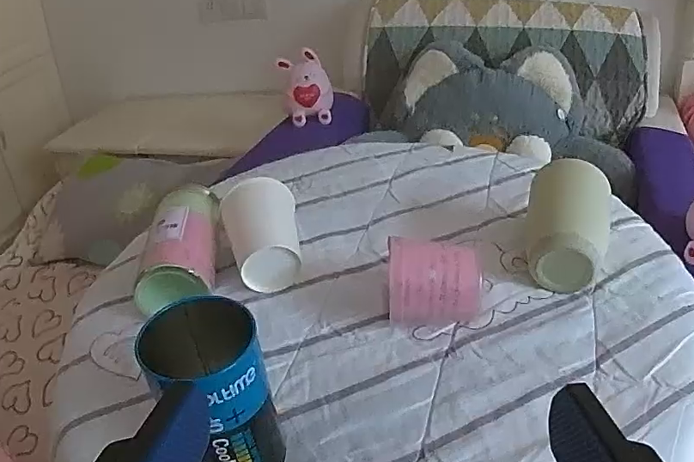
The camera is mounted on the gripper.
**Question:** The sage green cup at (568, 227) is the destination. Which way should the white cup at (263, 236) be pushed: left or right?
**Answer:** right

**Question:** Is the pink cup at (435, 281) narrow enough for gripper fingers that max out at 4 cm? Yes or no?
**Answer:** no

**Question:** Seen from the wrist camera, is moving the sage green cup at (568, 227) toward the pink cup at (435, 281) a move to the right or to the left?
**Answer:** left

